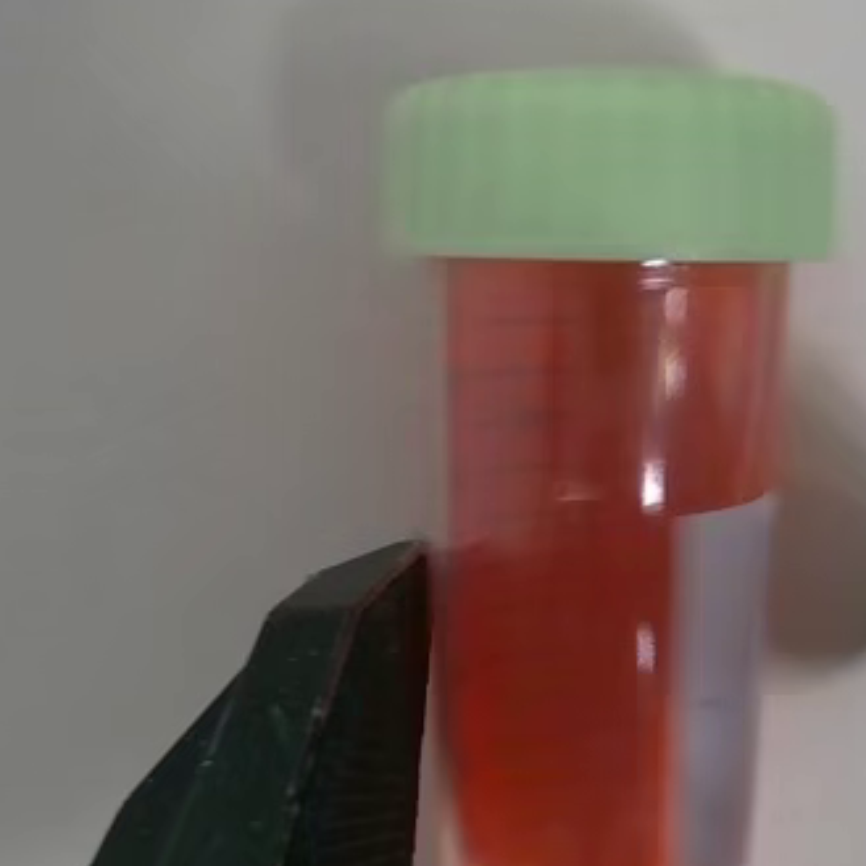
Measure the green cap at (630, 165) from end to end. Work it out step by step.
Physical span ≈ 3.6 cm
Edge pixels: (388, 165), (833, 165)
Span in the image = 833 - 388 = 445 px
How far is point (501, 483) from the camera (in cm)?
8.6
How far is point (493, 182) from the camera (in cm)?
7.5
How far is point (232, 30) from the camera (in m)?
0.09
